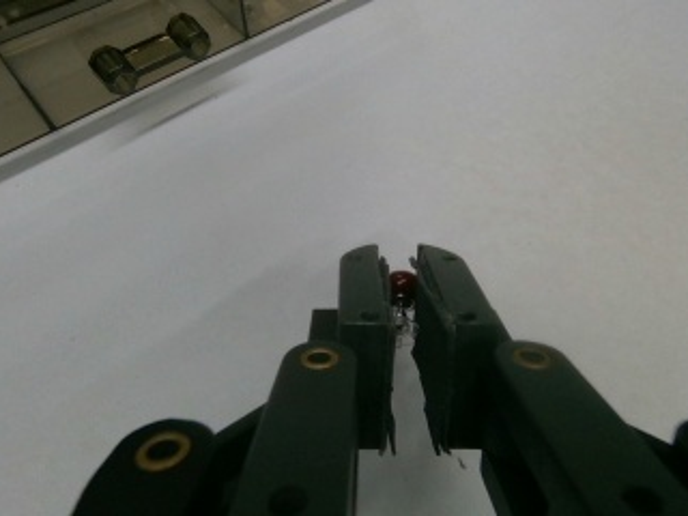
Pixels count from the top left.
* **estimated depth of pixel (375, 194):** 14 cm
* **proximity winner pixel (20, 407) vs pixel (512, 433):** pixel (512, 433)
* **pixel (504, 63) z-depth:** 17 cm
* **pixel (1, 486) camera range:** 10 cm
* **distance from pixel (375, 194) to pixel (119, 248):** 8 cm
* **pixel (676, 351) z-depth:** 13 cm
